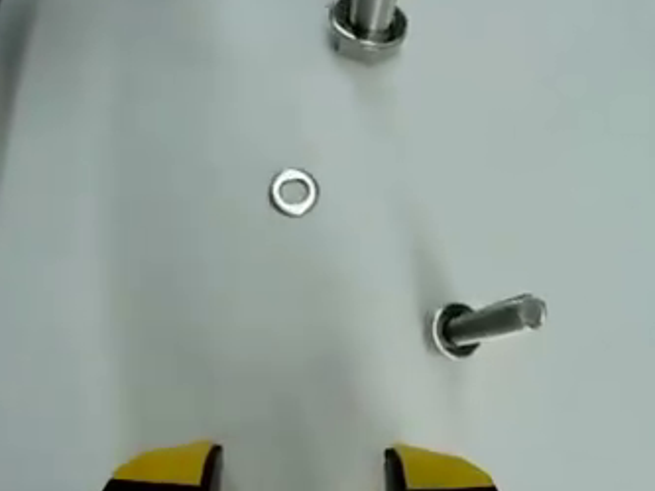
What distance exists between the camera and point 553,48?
0.21 meters

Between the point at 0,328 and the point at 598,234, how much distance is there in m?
0.28

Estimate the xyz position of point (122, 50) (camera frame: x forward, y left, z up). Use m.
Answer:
(0.184, 0.104, 0.105)

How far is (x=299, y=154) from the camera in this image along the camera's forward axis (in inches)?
6.69

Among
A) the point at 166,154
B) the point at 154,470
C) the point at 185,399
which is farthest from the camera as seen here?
the point at 166,154

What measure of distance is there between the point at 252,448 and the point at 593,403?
0.477ft

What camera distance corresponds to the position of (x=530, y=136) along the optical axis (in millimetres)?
184

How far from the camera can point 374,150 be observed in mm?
173

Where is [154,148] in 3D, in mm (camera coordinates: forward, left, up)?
(167, 74, 43)

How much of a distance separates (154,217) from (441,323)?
11.9cm

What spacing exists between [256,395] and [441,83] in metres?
0.16

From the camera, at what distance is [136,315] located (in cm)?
14.6

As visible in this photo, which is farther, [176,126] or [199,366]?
[176,126]

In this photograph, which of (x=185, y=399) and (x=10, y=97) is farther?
(x=10, y=97)

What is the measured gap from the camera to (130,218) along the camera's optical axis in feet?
0.51

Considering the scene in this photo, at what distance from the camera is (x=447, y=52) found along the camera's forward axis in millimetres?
195

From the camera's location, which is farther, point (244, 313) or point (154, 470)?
point (244, 313)

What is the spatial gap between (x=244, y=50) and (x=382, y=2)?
71 millimetres

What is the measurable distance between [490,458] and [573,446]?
0.04 m

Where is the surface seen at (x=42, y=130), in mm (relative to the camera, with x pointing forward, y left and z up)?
(167, 139, 60)

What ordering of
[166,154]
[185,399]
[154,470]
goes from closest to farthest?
[154,470], [185,399], [166,154]

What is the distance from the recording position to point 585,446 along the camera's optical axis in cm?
14.2

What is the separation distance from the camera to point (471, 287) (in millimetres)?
159
